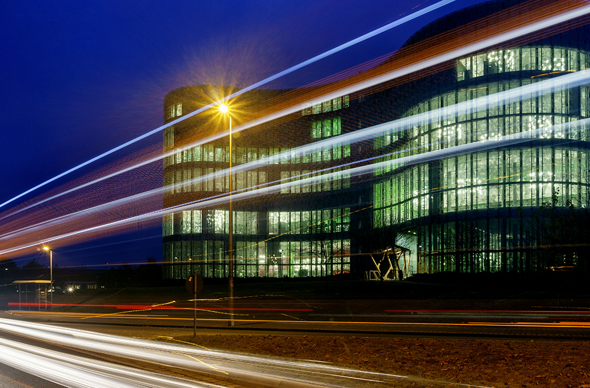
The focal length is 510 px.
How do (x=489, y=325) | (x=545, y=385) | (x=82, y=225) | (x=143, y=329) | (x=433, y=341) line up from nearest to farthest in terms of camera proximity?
(x=545, y=385), (x=433, y=341), (x=489, y=325), (x=143, y=329), (x=82, y=225)

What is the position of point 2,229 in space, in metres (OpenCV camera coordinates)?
(-39.87, 4.91, 69.30)

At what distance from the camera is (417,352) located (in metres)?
12.2

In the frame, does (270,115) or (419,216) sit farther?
(270,115)

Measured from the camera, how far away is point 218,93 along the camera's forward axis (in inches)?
2817

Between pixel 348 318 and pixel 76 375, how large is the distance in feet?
46.8

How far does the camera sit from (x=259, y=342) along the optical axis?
51.3ft

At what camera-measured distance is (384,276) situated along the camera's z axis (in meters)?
53.5

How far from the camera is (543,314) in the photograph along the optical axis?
21.0m

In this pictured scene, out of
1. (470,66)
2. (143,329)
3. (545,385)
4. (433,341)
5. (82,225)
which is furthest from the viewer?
(82,225)

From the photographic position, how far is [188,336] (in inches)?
723

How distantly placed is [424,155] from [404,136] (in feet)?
14.1

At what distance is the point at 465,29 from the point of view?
52861 millimetres

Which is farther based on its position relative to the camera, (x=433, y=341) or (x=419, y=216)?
(x=419, y=216)

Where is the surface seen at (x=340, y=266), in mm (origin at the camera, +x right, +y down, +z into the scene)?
(6673, 10530, 73903)

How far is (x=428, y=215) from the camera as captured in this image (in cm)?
5666

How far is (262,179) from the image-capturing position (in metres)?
76.5

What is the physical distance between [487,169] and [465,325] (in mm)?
37424

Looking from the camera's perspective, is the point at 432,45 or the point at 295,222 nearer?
the point at 432,45

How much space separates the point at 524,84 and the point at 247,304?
118 feet

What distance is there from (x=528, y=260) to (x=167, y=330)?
36193 millimetres

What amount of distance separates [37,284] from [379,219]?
132 ft

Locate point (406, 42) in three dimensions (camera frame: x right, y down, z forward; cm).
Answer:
(1316, -1790, 6029)
